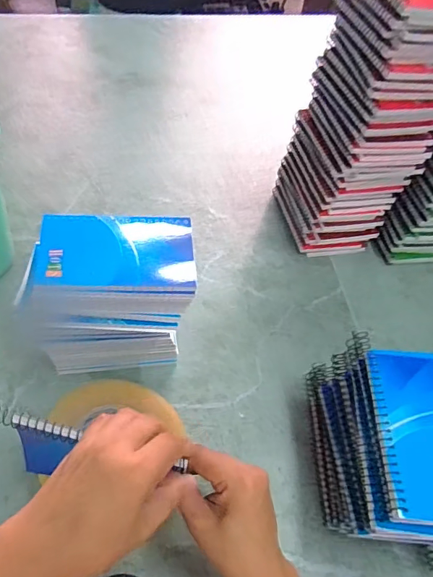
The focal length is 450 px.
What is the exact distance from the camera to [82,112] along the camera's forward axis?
0.798 metres

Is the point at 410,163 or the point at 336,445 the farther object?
the point at 410,163

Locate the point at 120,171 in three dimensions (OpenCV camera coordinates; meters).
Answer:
(-0.153, -0.176, 0.701)

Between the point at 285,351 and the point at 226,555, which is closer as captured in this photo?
the point at 226,555

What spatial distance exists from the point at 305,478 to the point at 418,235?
0.344 meters

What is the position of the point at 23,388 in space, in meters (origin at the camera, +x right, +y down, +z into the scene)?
(-0.209, 0.109, 0.454)

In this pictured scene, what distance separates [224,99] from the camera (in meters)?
0.868

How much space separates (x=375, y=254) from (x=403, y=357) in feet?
0.915

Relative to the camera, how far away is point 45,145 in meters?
0.707

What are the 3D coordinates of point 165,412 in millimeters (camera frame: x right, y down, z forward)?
(-48, 115, 405)

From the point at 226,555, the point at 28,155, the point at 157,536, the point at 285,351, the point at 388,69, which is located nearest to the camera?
the point at 226,555

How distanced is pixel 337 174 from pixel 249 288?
0.160 metres

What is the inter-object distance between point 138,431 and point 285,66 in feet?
2.757

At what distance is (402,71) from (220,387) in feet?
1.132

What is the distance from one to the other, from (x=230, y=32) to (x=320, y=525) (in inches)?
38.26

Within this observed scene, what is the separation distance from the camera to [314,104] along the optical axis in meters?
0.603

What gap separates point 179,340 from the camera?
0.518 metres

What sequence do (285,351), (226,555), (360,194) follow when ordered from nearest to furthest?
(226,555), (285,351), (360,194)

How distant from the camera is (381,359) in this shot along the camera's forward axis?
0.394 m

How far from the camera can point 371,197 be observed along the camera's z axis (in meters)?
0.596

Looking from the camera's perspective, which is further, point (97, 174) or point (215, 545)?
point (97, 174)

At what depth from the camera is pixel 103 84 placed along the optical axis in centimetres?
87.1

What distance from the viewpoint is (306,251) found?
637 mm
